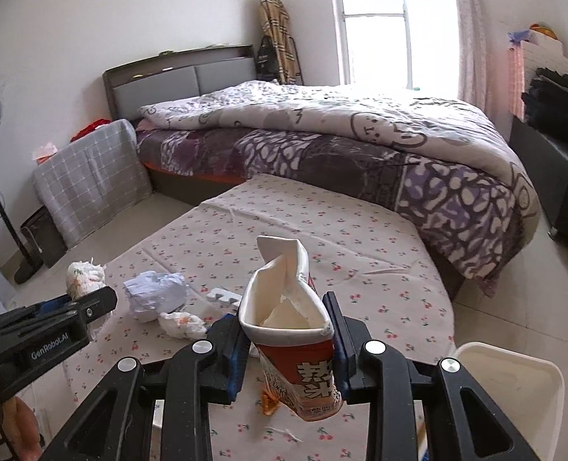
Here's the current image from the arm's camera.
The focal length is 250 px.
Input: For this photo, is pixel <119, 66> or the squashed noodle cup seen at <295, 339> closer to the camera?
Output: squashed noodle cup seen at <295, 339>
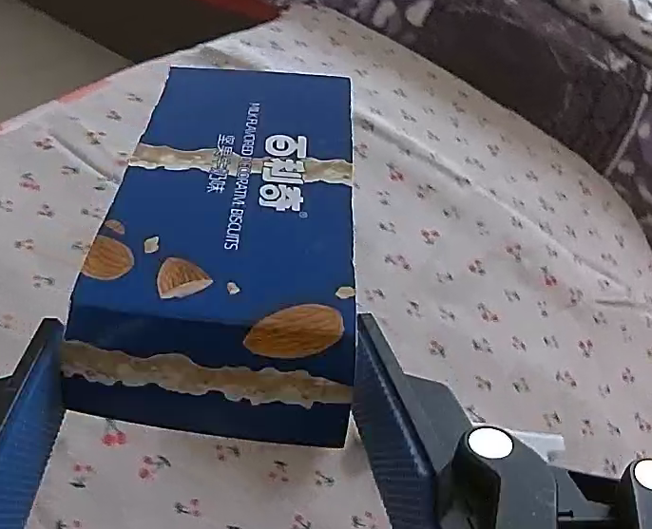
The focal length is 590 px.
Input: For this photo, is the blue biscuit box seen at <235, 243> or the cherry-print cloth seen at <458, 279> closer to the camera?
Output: blue biscuit box
